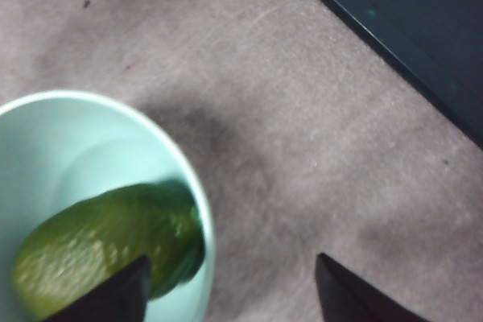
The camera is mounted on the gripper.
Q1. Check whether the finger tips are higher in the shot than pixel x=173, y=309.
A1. yes

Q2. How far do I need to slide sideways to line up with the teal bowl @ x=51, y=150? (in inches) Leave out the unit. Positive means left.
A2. 3.3

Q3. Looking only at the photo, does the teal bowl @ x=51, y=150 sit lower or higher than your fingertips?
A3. higher

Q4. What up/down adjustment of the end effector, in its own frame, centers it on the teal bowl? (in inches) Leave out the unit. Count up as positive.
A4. 1.0

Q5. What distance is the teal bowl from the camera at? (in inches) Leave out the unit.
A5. 6.6

